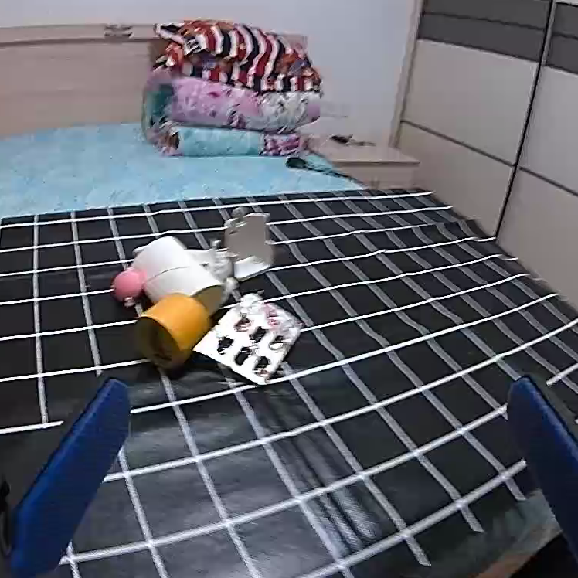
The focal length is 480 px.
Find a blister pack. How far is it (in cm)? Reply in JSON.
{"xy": [250, 337], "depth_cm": 37.9}
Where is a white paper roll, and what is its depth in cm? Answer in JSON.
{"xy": [177, 271], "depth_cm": 40.5}
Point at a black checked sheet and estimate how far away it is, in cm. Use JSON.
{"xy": [308, 455], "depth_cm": 29.7}
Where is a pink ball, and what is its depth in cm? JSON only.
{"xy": [129, 285], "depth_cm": 40.0}
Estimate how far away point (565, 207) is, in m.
1.779
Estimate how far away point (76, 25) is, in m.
1.597
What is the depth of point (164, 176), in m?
1.433
